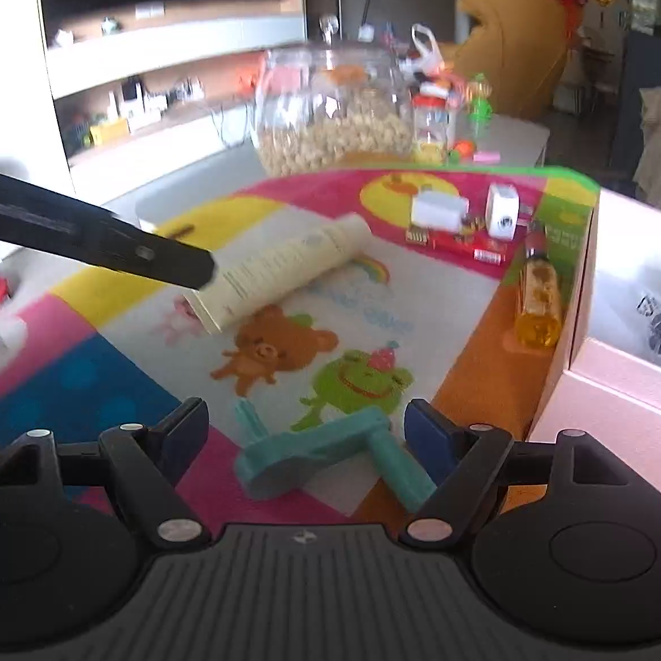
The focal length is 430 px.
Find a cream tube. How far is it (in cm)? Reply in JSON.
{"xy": [288, 263], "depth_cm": 26.8}
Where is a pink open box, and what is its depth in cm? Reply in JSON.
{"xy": [652, 377], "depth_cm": 11.8}
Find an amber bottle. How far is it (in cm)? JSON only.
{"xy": [538, 292], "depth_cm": 22.7}
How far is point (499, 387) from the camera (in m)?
0.206
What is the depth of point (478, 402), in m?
0.199
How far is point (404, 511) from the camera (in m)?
0.156
